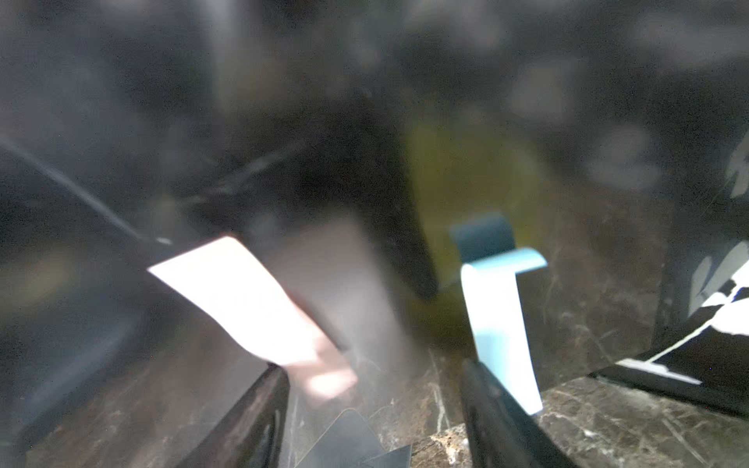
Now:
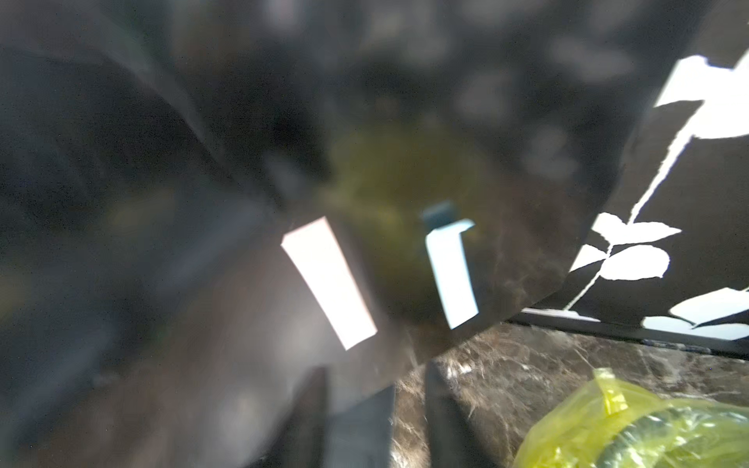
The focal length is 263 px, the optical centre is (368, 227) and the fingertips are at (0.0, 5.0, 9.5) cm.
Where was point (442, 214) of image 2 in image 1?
[486, 229]
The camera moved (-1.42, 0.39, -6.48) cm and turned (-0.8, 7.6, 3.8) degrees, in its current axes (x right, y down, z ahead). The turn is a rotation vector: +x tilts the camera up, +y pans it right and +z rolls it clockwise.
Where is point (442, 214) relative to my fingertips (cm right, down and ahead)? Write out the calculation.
Same point in image 1: (486, 229)
Lens distortion: small
Corrected for the turn = (486, 229) rotated by (0.8, -7.6, -3.8) degrees = (446, 219)
Disparity in y = 219 - 214 = 5 px, too small to triangulate
Depth ≈ 14.4 cm
Right of the camera = (x - centre x) · depth / focal length = (442 - 368) · 14.4 / 263 = 4.1 cm
Down from the camera = (y - centre y) · depth / focal length = (214 - 227) · 14.4 / 263 = -0.7 cm
Offset = (right, down, depth) - fingertips = (4.1, -0.7, 14.4) - (0.0, 5.0, 9.5) = (4.1, -5.7, 4.9) cm
Would the fingertips close on that exact spot? no
